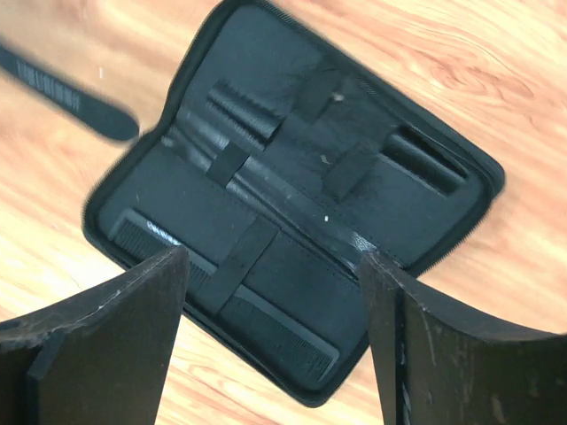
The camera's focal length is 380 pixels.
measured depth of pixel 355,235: 27.0cm
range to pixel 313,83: 24.5cm
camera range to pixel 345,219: 26.9cm
